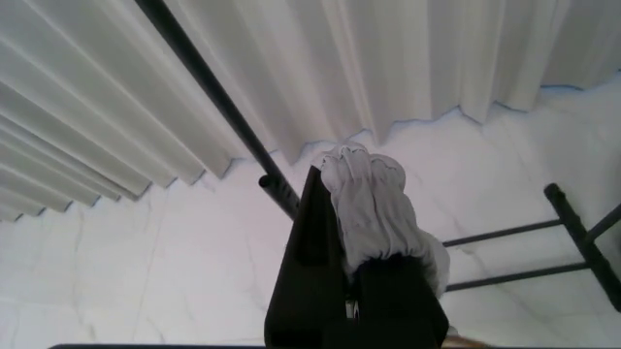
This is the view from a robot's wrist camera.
What's the range from the camera to the spot at pixel (111,272)?
A: 150.7 cm
B: 66.3 cm
C: 100.0 cm
Answer: A
how far is the spot at pixel (111,272) from the spot at pixel (446,139) in real life
A: 76.6 cm
B: 167.1 cm
Answer: B
what is distance of the spot at pixel (82,48) to the camera
A: 99.0 cm
B: 167.2 cm
Answer: A
Tell me the distance between the spot at pixel (458,69) and the spot at pixel (181,124).
A: 111.7 cm
B: 54.4 cm
Answer: A
Checking: how far is the spot at pixel (446,139) from my camera right now?
A: 130.8 cm
B: 20.8 cm
C: 70.8 cm
D: 38.3 cm
Answer: A
